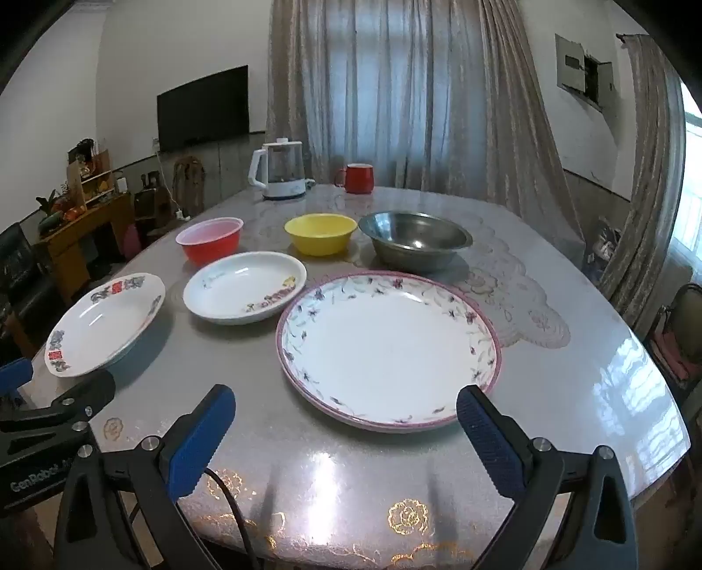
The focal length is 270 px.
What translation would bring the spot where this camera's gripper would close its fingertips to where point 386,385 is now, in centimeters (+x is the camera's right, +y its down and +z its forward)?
(3.4, 3.0, 8.8)

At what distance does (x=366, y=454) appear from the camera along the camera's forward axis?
0.560 feet

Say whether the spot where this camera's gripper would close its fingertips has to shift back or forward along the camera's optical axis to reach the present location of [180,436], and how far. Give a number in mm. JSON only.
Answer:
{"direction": "back", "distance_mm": 64}

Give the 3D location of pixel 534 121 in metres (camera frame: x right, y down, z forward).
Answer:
(1.306, -1.273, 1.174)

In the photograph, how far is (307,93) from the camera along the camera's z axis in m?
1.476

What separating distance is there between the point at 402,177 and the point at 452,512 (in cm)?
198.1

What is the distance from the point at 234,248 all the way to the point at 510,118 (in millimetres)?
1935

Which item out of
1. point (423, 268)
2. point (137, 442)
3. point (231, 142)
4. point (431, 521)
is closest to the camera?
point (431, 521)

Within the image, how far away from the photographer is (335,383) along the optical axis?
218mm

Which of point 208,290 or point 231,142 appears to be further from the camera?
point 231,142

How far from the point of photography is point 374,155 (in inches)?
66.52

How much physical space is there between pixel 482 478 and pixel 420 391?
0.091m

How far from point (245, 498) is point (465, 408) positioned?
15.0cm

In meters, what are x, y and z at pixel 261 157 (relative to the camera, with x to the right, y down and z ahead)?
(-0.229, -0.411, 0.638)

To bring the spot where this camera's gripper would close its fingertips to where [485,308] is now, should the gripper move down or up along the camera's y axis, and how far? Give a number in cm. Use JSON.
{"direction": "up", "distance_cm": 3.4}

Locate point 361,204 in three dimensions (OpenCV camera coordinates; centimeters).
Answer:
(4.4, -27.0, 67.7)

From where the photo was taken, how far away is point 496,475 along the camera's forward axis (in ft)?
0.216

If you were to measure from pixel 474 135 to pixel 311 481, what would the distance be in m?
2.002

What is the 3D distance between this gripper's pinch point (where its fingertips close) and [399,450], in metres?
0.089

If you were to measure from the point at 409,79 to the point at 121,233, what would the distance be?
3007 millimetres

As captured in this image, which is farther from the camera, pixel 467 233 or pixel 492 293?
pixel 467 233

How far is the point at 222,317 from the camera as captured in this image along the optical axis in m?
0.250

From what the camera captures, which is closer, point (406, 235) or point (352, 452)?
point (352, 452)

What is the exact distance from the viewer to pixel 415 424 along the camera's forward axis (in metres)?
0.163

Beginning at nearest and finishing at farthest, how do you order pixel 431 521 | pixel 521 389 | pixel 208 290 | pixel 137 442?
pixel 431 521 → pixel 137 442 → pixel 521 389 → pixel 208 290

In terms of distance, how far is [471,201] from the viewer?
80.4 cm

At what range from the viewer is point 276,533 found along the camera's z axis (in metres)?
0.120
